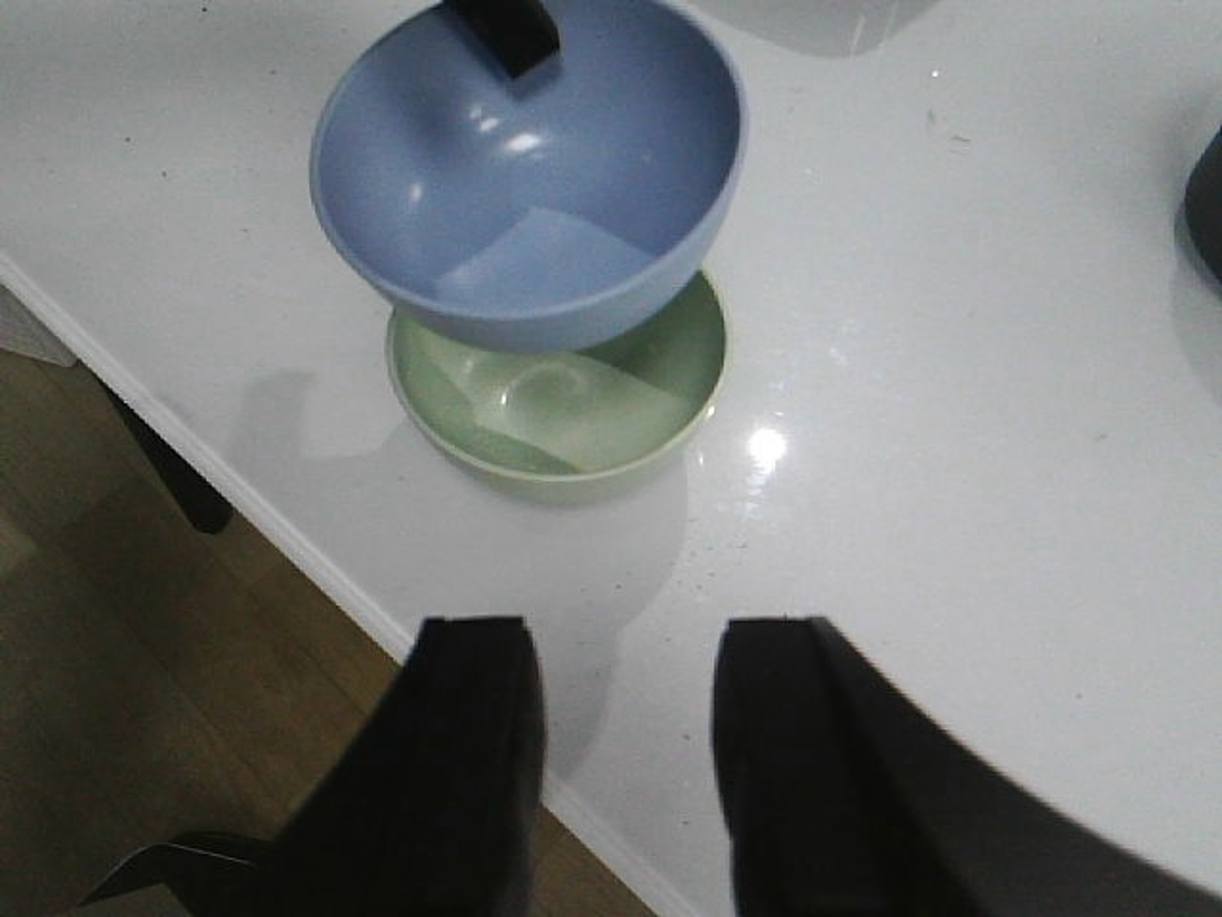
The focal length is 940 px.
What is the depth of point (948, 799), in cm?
7.8
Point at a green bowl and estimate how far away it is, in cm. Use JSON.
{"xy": [573, 411], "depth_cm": 40.5}
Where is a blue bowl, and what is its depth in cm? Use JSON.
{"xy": [526, 172], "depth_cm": 35.1}
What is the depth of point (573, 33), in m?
0.33
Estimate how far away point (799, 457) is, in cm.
40.4
